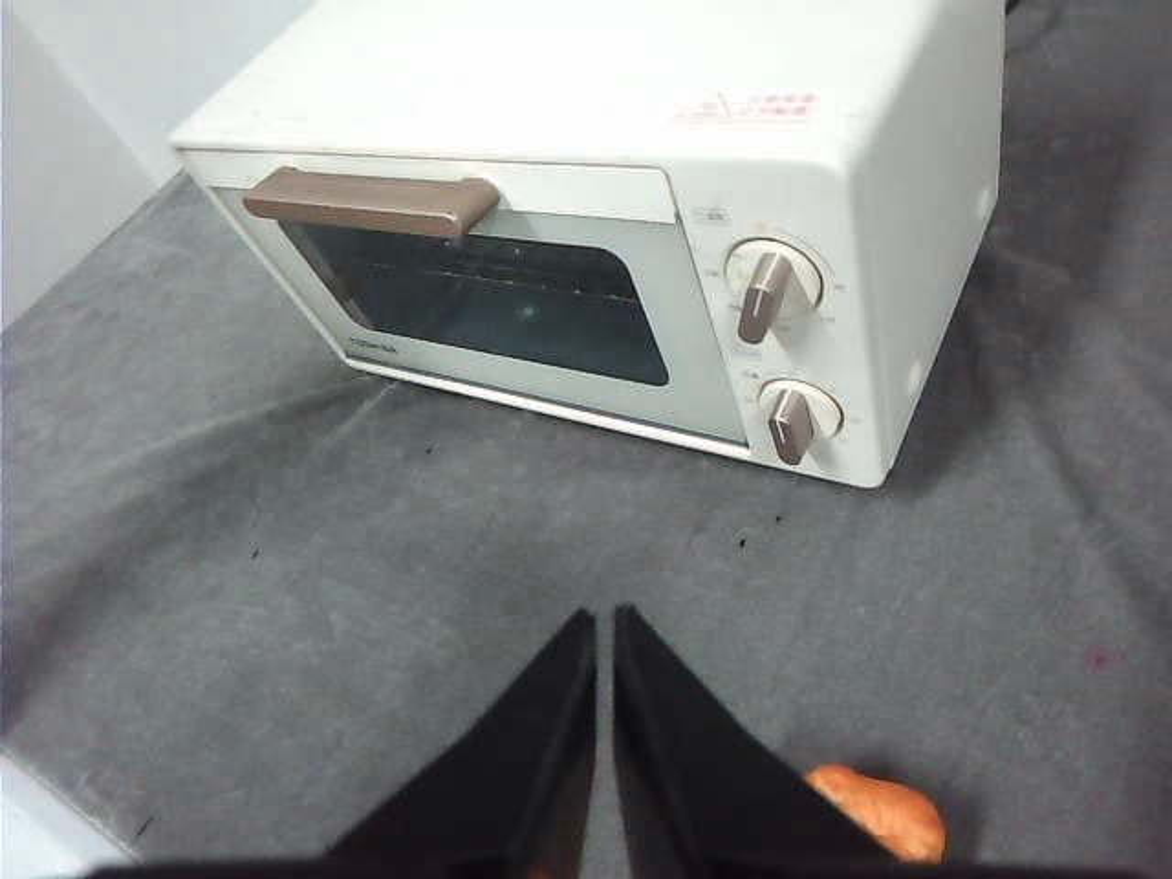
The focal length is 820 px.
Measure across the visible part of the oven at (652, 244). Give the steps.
True span ≈ 40.5 cm
Edge pixels: (248, 244), (978, 244)
Span in pixels = 978 − 248 = 730 px
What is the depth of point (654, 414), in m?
0.42
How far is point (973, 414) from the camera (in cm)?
41.3
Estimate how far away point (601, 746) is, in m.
0.37
